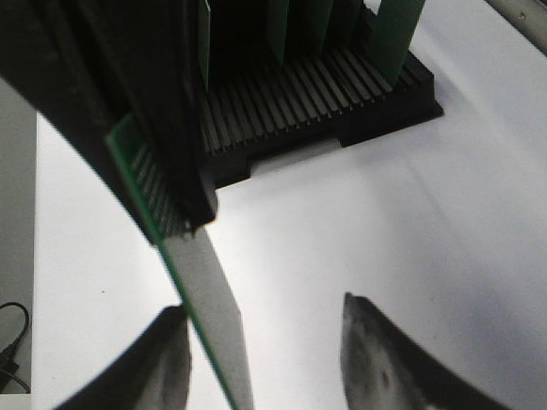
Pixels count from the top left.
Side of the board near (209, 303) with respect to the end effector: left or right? For the board near (209, 303), it's left.
